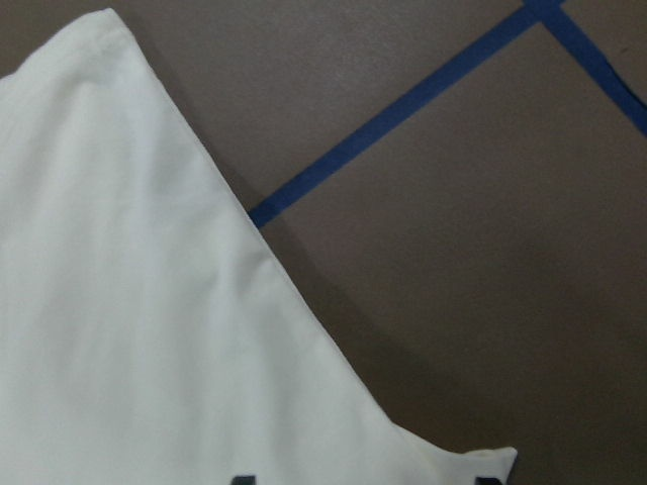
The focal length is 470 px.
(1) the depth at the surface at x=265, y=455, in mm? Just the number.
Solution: 200
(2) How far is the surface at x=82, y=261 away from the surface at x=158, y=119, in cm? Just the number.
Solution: 7.5
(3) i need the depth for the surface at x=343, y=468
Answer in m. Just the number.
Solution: 0.192
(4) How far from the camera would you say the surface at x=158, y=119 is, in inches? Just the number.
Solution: 8.8
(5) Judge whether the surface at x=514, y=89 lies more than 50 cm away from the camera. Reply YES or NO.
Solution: NO.
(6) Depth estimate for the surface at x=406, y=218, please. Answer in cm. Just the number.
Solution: 20.6
